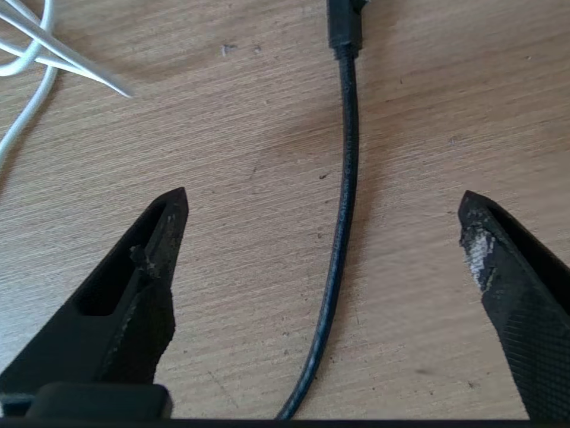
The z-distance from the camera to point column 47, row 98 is 13.3 cm.
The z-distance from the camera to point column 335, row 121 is 13.0 cm.
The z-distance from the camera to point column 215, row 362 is 14.7 cm.
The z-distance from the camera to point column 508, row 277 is 8.0 cm.
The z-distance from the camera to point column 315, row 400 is 14.7 cm.
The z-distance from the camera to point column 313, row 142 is 13.1 cm.
